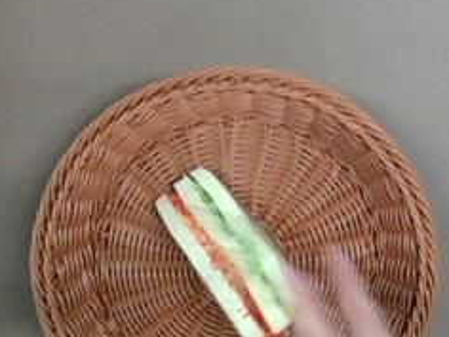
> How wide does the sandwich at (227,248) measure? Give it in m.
It measures about 0.057 m.
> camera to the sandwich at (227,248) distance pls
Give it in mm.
Around 510 mm.
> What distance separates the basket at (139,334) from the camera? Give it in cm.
I'd say 59.2 cm.
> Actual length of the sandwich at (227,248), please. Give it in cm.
I'd put the sandwich at (227,248) at 13.9 cm.
